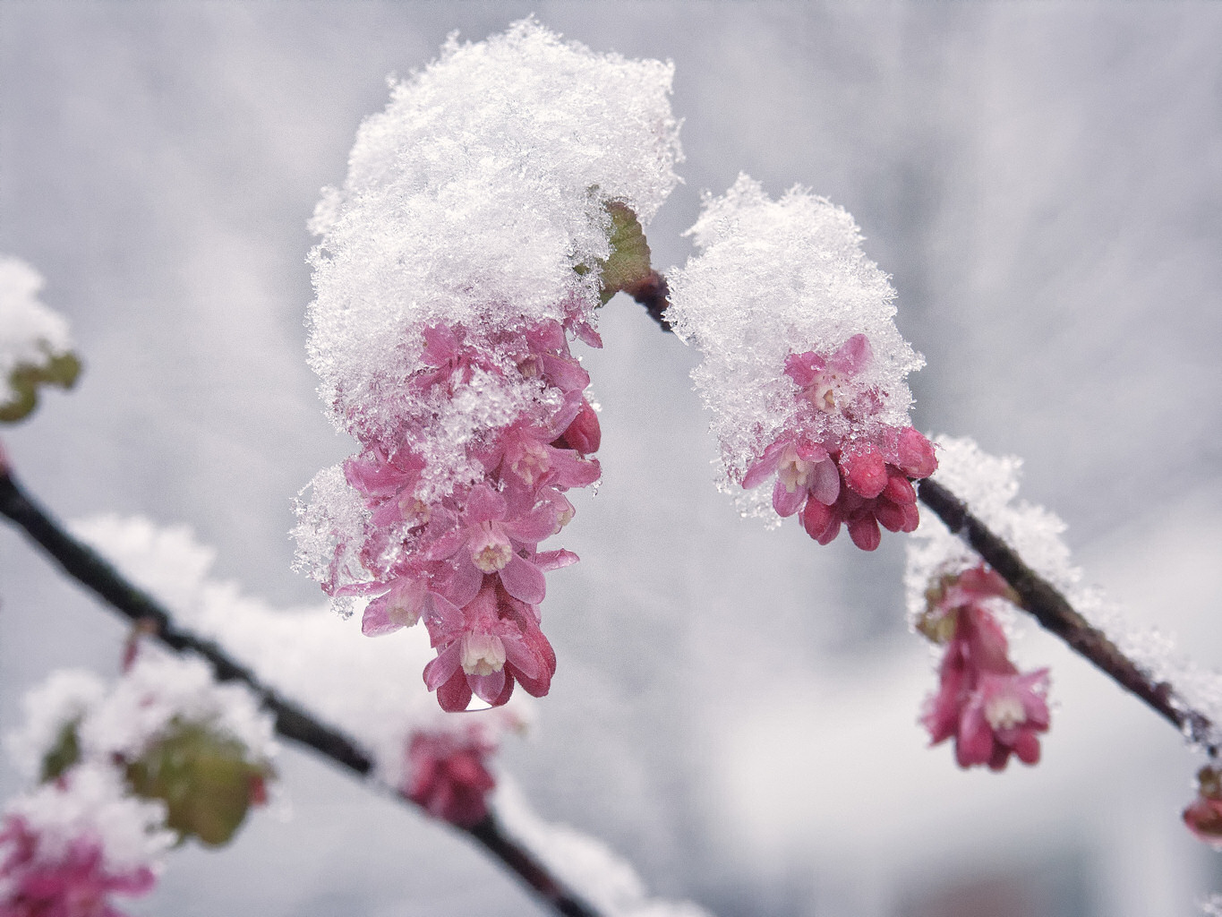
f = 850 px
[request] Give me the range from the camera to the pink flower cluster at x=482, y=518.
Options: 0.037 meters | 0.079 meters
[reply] 0.079 meters
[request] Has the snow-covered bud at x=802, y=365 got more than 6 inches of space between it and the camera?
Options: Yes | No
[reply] No
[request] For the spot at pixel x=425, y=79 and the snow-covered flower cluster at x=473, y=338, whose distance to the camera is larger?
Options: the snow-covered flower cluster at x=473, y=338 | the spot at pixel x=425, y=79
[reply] the spot at pixel x=425, y=79
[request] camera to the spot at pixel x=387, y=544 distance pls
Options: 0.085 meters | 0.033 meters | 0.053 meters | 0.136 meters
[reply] 0.085 meters
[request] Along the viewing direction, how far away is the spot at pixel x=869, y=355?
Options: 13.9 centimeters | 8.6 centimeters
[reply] 8.6 centimeters
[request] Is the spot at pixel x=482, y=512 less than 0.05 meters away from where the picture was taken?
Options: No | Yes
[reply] No
